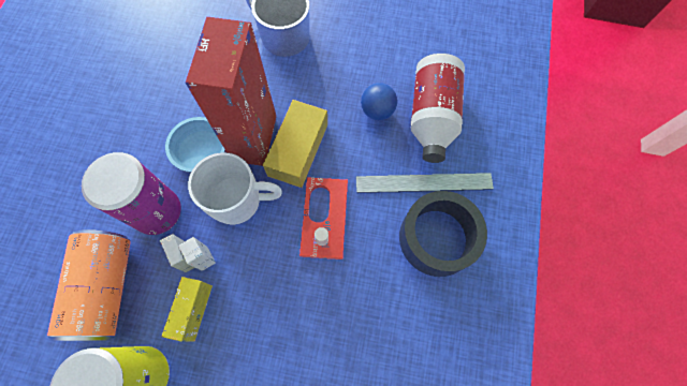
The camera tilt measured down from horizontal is 71°.
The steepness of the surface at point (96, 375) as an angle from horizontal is 0°.
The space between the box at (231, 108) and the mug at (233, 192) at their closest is 1.7cm.
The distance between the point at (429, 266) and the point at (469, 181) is 15.0cm.
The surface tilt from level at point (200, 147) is 0°.
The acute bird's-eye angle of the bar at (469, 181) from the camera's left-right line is 2°.
